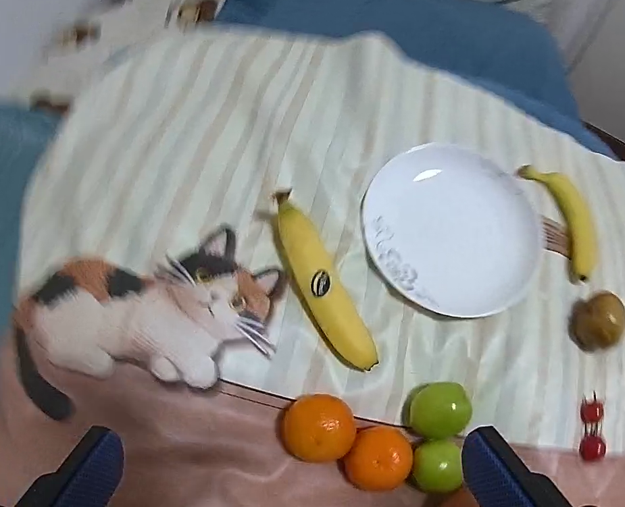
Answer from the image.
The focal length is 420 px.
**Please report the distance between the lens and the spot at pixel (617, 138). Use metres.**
The camera is 1.847 metres from the spot at pixel (617, 138).

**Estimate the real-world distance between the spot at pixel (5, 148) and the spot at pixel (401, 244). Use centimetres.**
About 75.6 centimetres, straight-line.

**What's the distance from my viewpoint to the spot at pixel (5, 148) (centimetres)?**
It's 63.2 centimetres away.

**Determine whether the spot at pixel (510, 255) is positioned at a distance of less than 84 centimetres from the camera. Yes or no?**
Yes.

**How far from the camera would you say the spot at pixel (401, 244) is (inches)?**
Maybe 15.8 inches.

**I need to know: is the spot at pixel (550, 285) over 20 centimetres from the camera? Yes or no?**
Yes.

